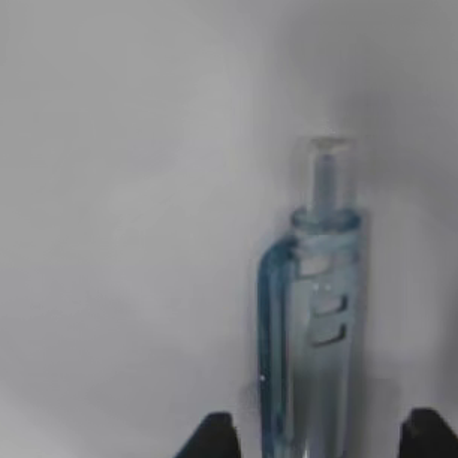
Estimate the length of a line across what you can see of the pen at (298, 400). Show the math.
Real size ~ 1.6 cm
Edge pixels: (260, 399), (351, 402)
Size in the image = sqrt((351 - 260)**2 + (402 - 399)**2) = 91 px
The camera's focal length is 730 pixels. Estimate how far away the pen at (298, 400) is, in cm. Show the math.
Distance = focal length * real size / size in the image = 730 * 1.6 / 91 = 12.8 cm
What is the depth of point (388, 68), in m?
0.107
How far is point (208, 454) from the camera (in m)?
0.100
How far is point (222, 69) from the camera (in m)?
0.108
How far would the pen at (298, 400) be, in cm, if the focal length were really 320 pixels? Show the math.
Distance = focal length * real size / size in the image = 320 * 1.6 / 91 = 5.6 cm
